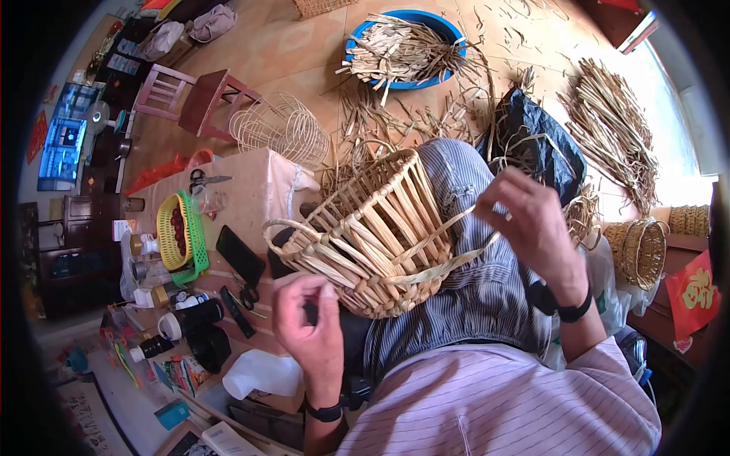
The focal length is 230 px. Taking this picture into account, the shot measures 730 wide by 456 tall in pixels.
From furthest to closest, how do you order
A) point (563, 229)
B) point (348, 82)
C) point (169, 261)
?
point (348, 82) → point (169, 261) → point (563, 229)

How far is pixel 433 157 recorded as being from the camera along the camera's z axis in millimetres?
359

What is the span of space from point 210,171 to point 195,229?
16.1 cm

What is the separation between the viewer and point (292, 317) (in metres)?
0.223

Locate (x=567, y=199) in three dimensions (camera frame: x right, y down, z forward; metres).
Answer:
(0.690, -0.120, 0.596)

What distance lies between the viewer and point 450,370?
0.843ft

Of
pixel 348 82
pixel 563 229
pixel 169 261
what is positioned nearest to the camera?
pixel 563 229

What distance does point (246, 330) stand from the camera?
1.603ft

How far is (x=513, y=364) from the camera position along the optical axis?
24.0 centimetres

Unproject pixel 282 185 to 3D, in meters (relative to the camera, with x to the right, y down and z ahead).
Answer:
(-0.211, -0.115, 0.526)

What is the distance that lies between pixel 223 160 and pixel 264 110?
33.3 cm

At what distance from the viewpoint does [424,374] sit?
10.71 inches

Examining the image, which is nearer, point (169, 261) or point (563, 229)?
point (563, 229)

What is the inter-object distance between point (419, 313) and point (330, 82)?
974mm

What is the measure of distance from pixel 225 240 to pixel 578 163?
124.3cm

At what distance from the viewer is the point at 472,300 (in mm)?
347

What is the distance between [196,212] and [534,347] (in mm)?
839

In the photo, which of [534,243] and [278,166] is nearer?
[534,243]

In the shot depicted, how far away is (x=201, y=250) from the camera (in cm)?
50.3

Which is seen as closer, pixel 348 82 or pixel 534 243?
pixel 534 243

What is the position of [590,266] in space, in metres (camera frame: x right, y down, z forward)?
(0.872, 0.133, 0.607)

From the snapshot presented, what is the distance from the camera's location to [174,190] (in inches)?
21.45

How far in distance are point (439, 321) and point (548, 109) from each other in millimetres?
966
